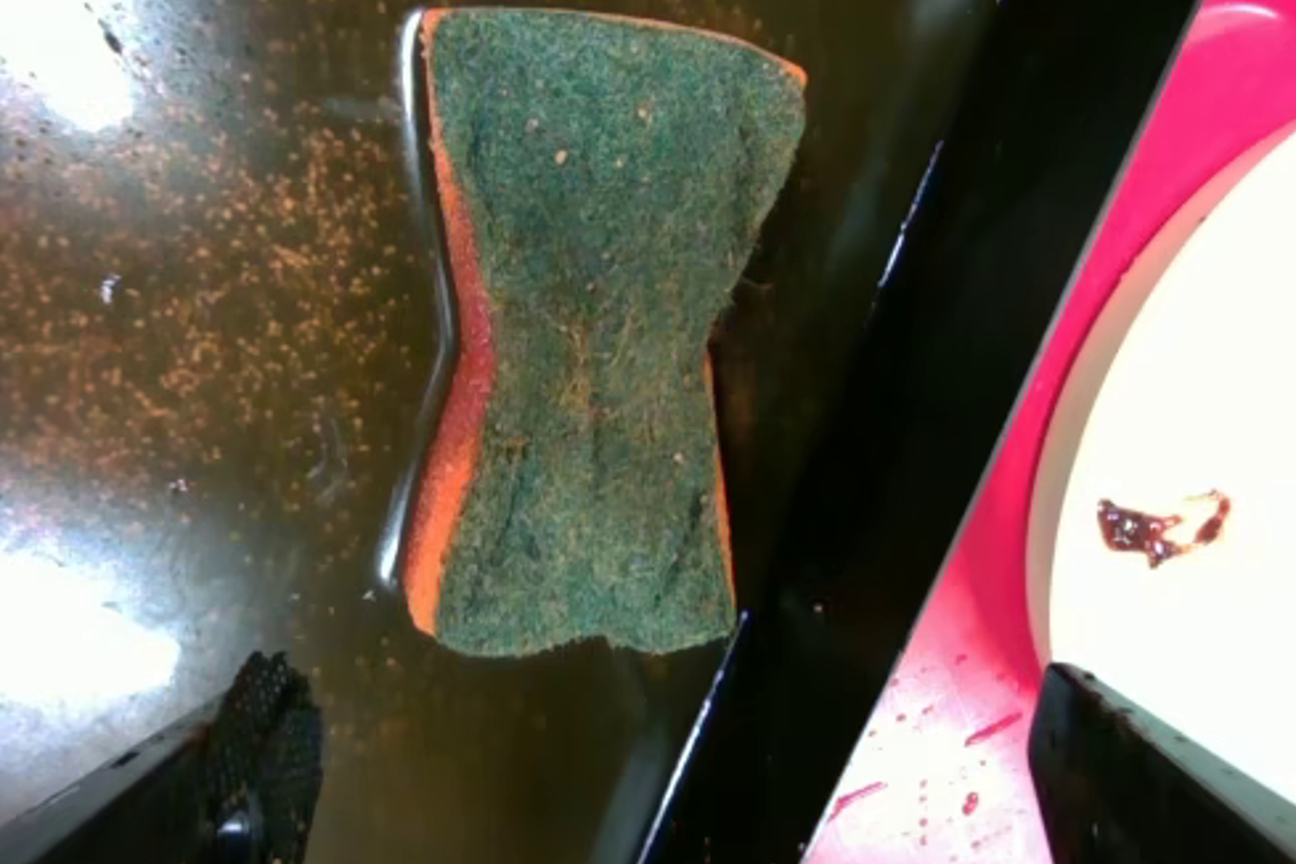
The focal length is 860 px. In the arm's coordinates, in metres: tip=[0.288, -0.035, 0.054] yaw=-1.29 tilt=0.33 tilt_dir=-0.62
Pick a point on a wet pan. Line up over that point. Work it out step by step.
Wet pan: at (94, 327)
Where the gripper would land: (608, 576)
Gap right in the image ≈ -0.072 m
Gap up in the image ≈ 0.035 m
Image right, in the arm's axes = (cos(yaw), sin(yaw)) = (cos(-1.29), sin(-1.29)) = (0.277, -0.961)
Image up, in the arm's axes = (-sin(yaw), cos(yaw)) = (0.961, 0.277)
Move = gap right × image right + gap up × image up = -0.072 × (0.277, -0.961) + 0.035 × (0.961, 0.277) = (0.014, 0.079) m
Target = tip + move = (0.288, -0.035) + (0.014, 0.079) = (0.302, 0.044) m
Distance to move = √(0.014² + 0.079²) = 0.080 m
Lined up before moving (within 0.02 m)? 0.080 ≥ 0.02, so no
